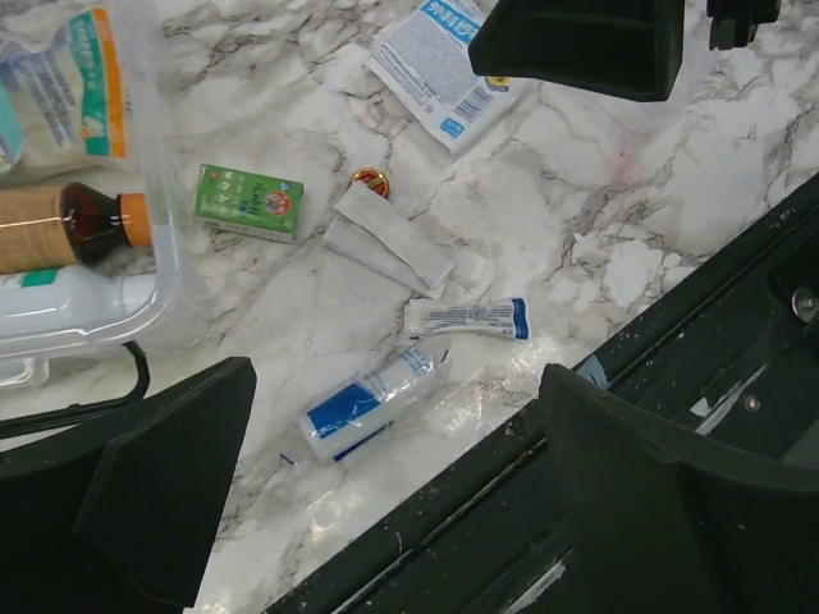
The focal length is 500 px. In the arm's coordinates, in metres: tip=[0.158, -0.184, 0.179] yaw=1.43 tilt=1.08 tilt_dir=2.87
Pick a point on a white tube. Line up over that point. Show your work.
White tube: pixel (504, 319)
Spot straight below the gripper: (343, 392)
Error right in the picture ≈ 0.107 m
Error up in the picture ≈ 0.049 m
Picture right, in the arm's axes = (cos(yaw), sin(yaw)) = (cos(1.43), sin(1.43)) = (0.140, 0.990)
Picture up, in the arm's axes = (-sin(yaw), cos(yaw)) = (-0.990, 0.140)
Move = error right × picture right + error up × picture up = 0.107 × (0.140, 0.990) + 0.049 × (-0.990, 0.140) = (-0.034, 0.113) m
New position = tip + move = (0.158, -0.184) + (-0.034, 0.113) = (0.124, -0.071) m
Length of the move = √((-0.034)² + 0.113²) = 0.118 m
Already lined up (within 0.02 m)? 0.118 ≥ 0.02, so no
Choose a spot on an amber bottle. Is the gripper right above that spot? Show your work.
Amber bottle: pixel (72, 224)
Spot straight below the gripper: (343, 392)
Error right in the picture ≈ -0.140 m
Error up in the picture ≈ 0.081 m
Picture right, in the arm's axes = (cos(yaw), sin(yaw)) = (cos(1.43), sin(1.43)) = (0.140, 0.990)
Picture up, in the arm's axes = (-sin(yaw), cos(yaw)) = (-0.990, 0.140)
Move = error right × picture right + error up × picture up = -0.140 × (0.140, 0.990) + 0.081 × (-0.990, 0.140) = (-0.100, -0.127) m
New position = tip + move = (0.158, -0.184) + (-0.100, -0.127) = (0.058, -0.311) m
Length of the move = √((-0.100)² + (-0.127)²) = 0.162 m
Lined up (within 0.02 m)? 0.162 ≥ 0.02, so no
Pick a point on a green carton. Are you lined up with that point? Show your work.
Green carton: pixel (237, 201)
Spot straight below the gripper: (343, 392)
Error right in the picture ≈ -0.064 m
Error up in the picture ≈ 0.110 m
Picture right, in the arm's axes = (cos(yaw), sin(yaw)) = (cos(1.43), sin(1.43)) = (0.140, 0.990)
Picture up, in the arm's axes = (-sin(yaw), cos(yaw)) = (-0.990, 0.140)
Move = error right × picture right + error up × picture up = -0.064 × (0.140, 0.990) + 0.110 × (-0.990, 0.140) = (-0.118, -0.048) m
New position = tip + move = (0.158, -0.184) + (-0.118, -0.048) = (0.040, -0.232) m
Length of the move = √((-0.118)² + (-0.048)²) = 0.127 m
Lined up (within 0.02 m)? 0.127 ≥ 0.02, so no
